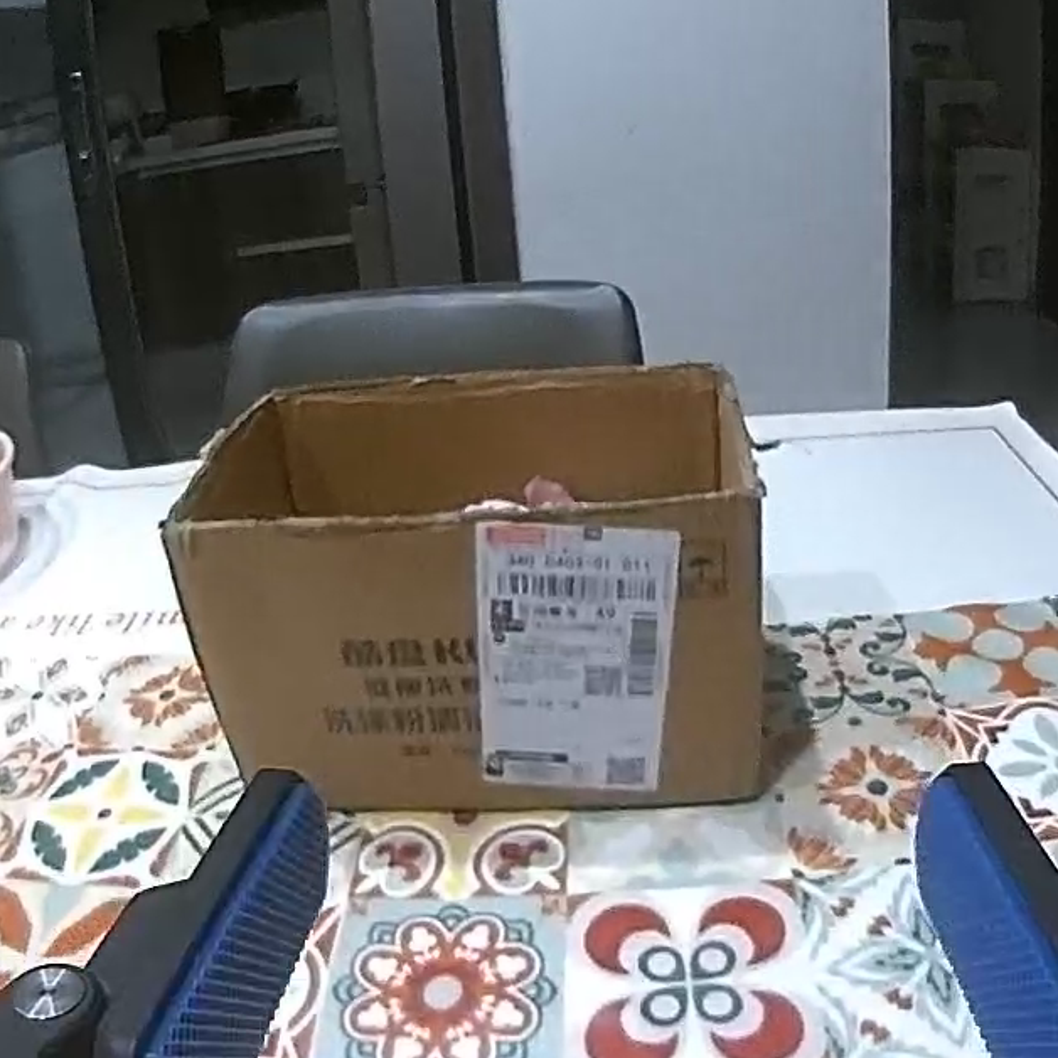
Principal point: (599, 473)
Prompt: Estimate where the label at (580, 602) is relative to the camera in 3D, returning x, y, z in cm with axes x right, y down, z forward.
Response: (-1.4, 3.6, 38.4)

